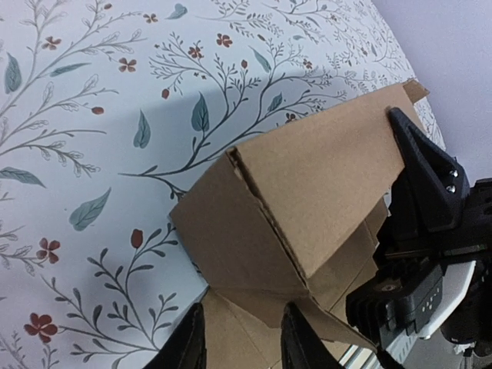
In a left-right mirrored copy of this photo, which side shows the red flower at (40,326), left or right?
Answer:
right
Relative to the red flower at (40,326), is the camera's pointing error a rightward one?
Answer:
yes
